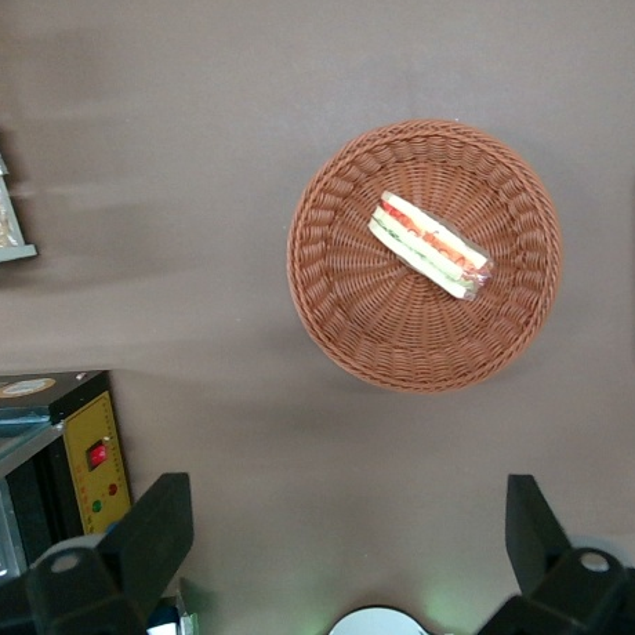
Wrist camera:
How broad is the sandwich at pixel (430,243) (m)? Number only.

0.050

How broad is the basket at pixel (363,331) (m)? Number only.

0.291

What's the distance from my viewpoint to the basket at pixel (363,331) (m)? Number only.

0.630

please estimate depth for the sandwich at pixel (430,243)
(Unit: m) Number only.

0.527

If you measured straight from the basket at pixel (363,331) to the sandwich at pixel (430,243) with a ruler, what would you get (m)? Number only.

0.154

